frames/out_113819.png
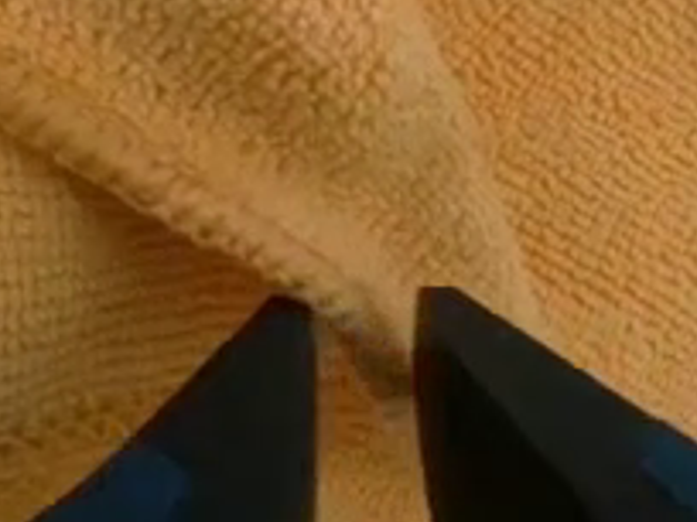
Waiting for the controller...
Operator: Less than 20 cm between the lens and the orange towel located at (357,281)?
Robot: yes
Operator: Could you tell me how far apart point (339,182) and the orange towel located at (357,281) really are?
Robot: Just about 1.0 cm.
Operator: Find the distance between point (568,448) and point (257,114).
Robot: ~4.3 cm
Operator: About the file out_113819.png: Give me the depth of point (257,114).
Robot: 10.0 cm.
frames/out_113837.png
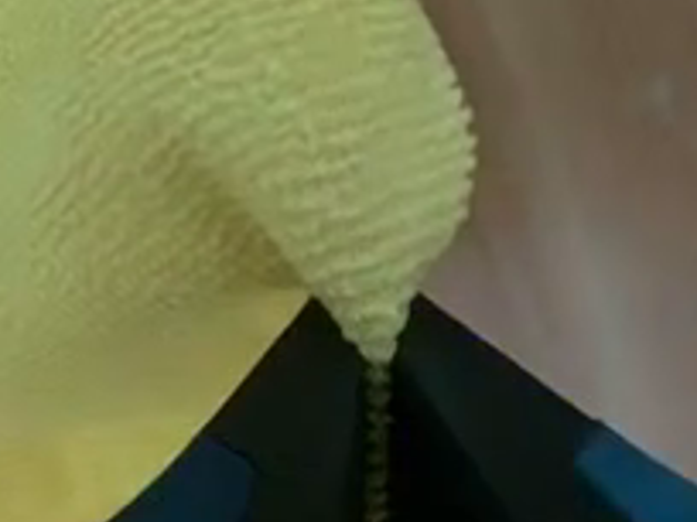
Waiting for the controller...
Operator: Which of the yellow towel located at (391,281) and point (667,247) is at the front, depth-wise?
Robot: The closer one is the yellow towel located at (391,281).
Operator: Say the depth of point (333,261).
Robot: The depth is 10.2 cm.
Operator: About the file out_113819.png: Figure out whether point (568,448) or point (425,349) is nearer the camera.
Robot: point (568,448)
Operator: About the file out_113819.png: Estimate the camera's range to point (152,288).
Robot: Approximately 10.6 cm.
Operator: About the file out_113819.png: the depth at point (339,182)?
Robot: I'd estimate 10.6 cm.
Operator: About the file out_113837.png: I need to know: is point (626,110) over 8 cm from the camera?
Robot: yes
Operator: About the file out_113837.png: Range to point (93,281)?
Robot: Point (93,281) sits about 13.2 cm away.
